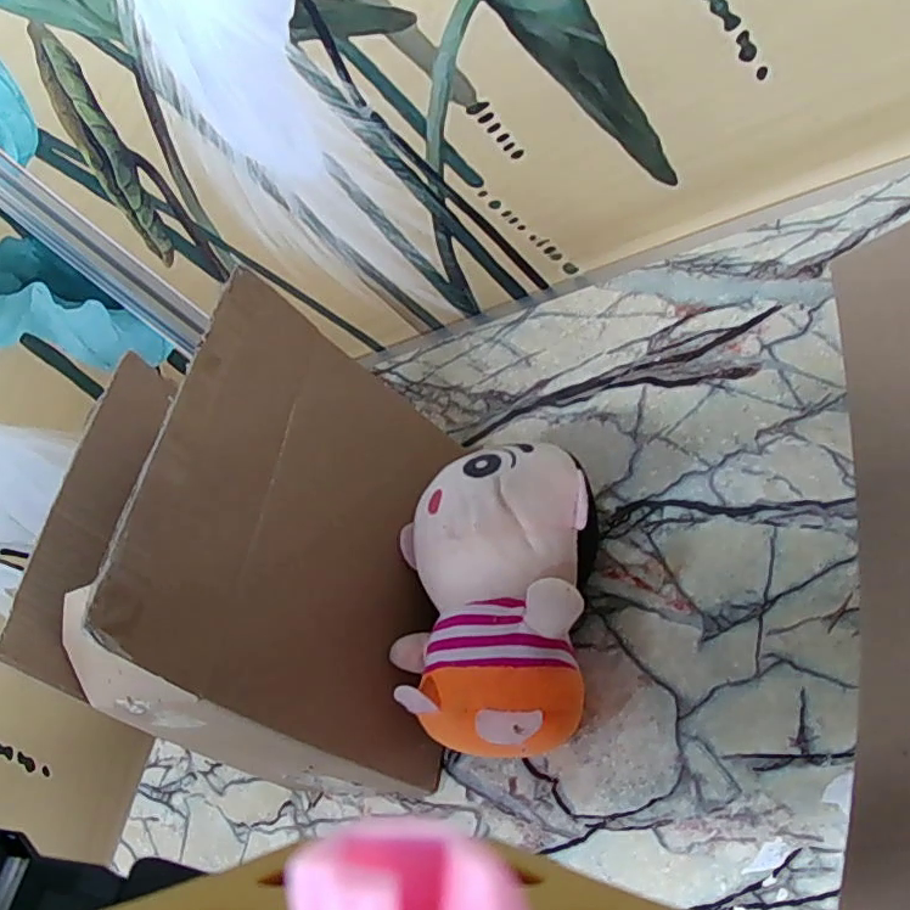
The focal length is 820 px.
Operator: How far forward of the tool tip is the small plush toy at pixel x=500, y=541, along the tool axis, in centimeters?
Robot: About 26.2 cm.
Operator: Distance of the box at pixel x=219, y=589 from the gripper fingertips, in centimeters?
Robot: About 29.7 cm.
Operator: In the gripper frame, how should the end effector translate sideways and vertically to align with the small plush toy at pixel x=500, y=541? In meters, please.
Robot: 0.046 m right; 0.163 m down.
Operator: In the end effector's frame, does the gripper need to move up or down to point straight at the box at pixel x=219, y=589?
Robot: Down.
